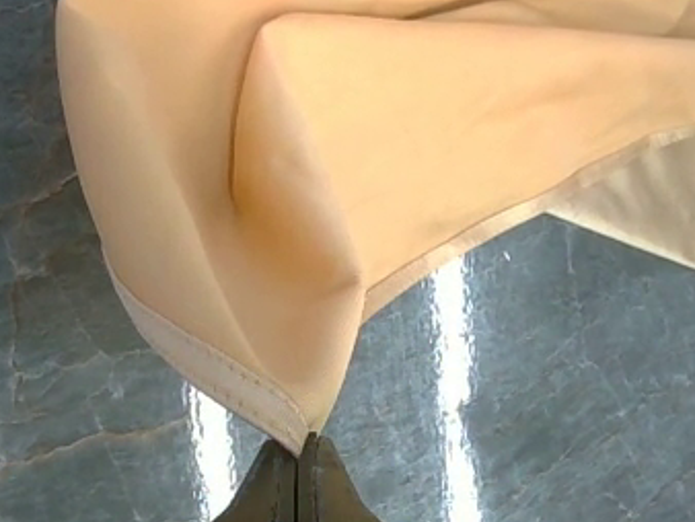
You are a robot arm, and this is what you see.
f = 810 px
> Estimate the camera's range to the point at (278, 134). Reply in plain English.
Looks like 29 cm.
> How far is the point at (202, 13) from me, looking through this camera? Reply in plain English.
28 cm.
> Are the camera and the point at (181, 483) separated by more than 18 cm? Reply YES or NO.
YES.
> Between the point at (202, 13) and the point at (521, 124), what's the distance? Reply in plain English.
Estimated: 14 cm.
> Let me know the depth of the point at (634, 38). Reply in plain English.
Estimated at 38 cm.
